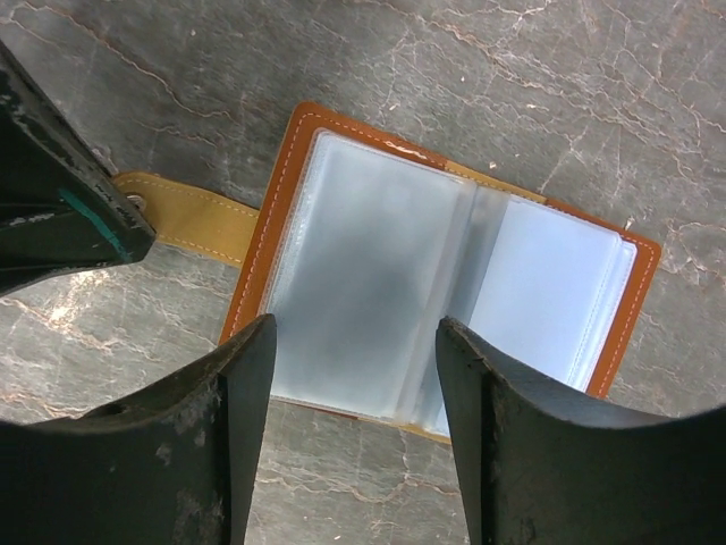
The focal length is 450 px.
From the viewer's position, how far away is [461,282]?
0.547 ft

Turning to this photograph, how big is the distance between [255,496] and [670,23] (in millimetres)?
250

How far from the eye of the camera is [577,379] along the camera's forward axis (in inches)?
7.16

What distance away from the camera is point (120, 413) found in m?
0.07

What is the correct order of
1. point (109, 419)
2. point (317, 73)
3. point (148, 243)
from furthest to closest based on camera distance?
point (317, 73) → point (148, 243) → point (109, 419)

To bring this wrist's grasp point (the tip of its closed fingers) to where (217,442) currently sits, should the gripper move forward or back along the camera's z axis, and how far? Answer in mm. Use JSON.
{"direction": "back", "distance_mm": 63}

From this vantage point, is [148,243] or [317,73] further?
[317,73]

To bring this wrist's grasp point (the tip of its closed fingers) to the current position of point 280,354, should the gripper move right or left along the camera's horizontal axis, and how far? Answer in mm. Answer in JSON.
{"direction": "left", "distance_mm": 27}

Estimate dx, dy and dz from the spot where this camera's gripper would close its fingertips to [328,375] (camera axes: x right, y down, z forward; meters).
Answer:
(-0.010, 0.020, 0.014)

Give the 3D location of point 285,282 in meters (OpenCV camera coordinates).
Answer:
(-0.027, 0.003, 0.156)

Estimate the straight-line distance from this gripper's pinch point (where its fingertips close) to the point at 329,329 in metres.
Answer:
0.01

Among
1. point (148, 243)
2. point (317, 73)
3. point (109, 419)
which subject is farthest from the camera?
point (317, 73)

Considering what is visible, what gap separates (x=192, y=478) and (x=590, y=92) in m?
0.19

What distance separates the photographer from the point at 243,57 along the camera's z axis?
152mm

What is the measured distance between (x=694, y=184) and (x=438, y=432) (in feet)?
0.49

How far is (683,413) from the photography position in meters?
0.20

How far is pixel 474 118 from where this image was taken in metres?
0.17

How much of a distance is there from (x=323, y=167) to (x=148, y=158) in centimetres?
6.0

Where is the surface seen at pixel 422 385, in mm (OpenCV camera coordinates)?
(24, 43, 171)

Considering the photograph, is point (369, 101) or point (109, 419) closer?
point (109, 419)

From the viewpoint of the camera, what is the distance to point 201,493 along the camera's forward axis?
7.9 cm

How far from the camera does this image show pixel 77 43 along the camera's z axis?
14.4cm

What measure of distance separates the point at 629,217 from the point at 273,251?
14.6cm

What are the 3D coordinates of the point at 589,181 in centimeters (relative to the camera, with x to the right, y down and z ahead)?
(9.2, -3.8, 17.9)

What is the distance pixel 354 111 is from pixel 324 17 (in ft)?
0.11

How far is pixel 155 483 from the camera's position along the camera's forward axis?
0.06m
